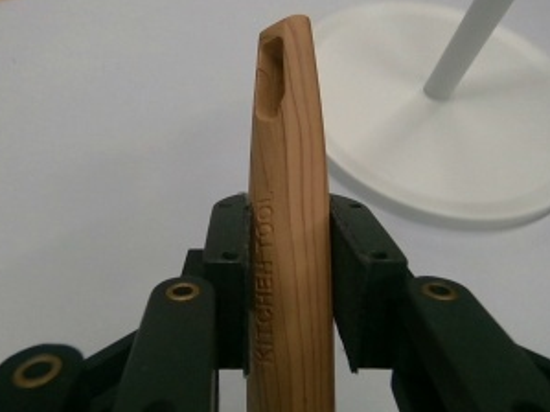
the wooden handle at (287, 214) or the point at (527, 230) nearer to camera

the wooden handle at (287, 214)

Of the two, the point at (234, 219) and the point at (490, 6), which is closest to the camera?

the point at (234, 219)

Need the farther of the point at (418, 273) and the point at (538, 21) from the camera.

the point at (538, 21)

